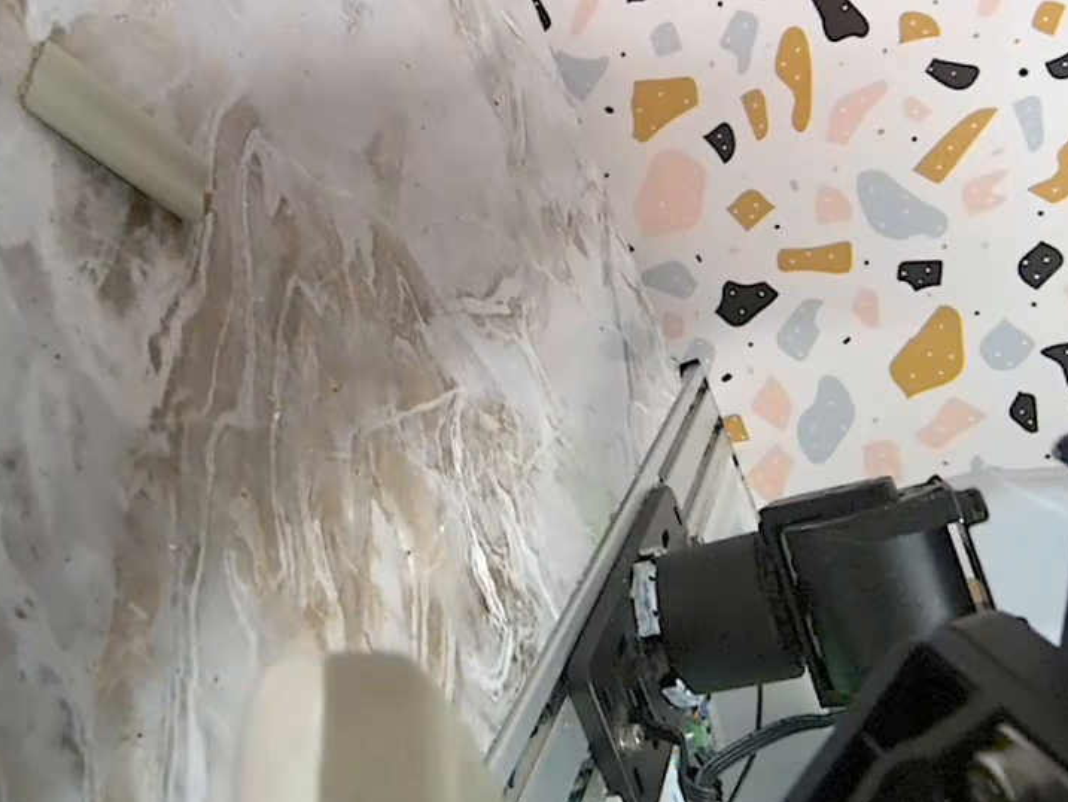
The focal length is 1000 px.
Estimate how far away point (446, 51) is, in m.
0.522
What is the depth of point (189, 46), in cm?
32.2
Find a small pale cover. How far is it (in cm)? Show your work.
Pixel: (115, 121)
Edges: (30, 65), (209, 207)
Size in the image = √((209 - 30)² + (207 - 65)²) = 228 px
True size ≈ 6.2 cm
Distance = focal length × true size / size in the image = 1000 × 6.2 / 228 = 27.2 cm
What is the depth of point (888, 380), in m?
0.727
